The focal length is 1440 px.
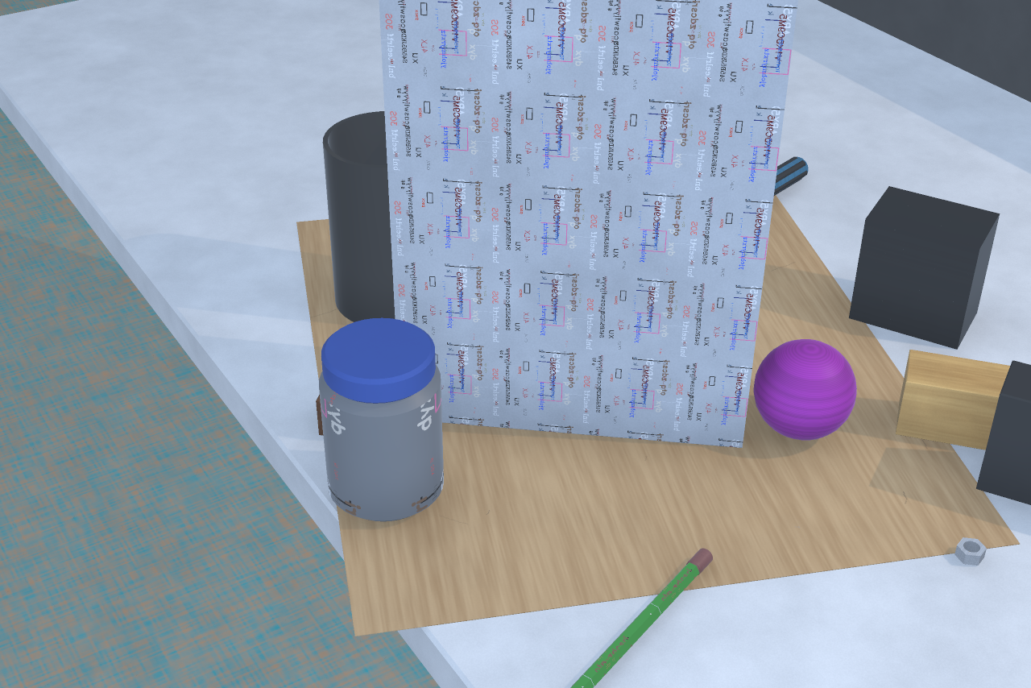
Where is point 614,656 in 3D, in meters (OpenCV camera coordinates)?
(0.046, 0.146, 0.671)

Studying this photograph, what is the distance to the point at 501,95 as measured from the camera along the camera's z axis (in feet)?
2.31

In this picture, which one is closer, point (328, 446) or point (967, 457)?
point (328, 446)

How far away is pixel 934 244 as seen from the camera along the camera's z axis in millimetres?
860

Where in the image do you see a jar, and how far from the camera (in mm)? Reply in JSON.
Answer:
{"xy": [382, 419], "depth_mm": 711}

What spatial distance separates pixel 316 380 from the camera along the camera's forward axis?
0.86 m

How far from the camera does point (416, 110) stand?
0.71 m

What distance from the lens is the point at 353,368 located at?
70.9 cm

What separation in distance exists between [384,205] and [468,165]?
0.446ft

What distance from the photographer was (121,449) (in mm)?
1980

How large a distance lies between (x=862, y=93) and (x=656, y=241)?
1.714 feet

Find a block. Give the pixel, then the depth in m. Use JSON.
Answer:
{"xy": [922, 266], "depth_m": 0.872}

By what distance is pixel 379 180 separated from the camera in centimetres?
84.2

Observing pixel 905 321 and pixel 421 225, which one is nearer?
pixel 421 225

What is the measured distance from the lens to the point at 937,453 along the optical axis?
806 mm

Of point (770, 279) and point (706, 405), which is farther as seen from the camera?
point (770, 279)

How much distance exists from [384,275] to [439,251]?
0.420ft

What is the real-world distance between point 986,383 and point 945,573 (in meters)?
0.12

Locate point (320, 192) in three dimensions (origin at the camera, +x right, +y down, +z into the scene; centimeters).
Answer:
(-14.2, -11.1, 104.8)
